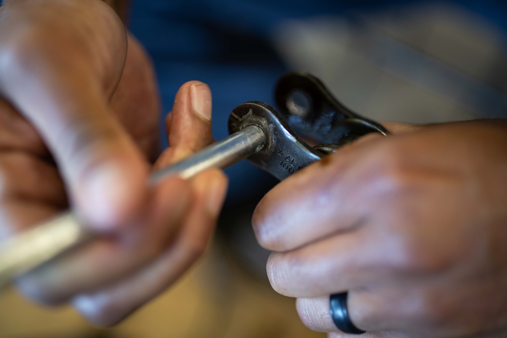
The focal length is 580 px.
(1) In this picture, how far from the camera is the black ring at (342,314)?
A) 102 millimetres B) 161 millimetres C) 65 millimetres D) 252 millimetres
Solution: D
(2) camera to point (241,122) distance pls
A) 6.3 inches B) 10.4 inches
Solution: B
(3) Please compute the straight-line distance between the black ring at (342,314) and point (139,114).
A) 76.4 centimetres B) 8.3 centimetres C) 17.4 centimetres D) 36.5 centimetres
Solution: C
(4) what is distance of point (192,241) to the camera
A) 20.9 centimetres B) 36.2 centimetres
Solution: A
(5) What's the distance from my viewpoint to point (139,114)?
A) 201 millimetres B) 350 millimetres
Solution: B
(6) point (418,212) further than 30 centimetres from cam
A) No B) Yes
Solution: A
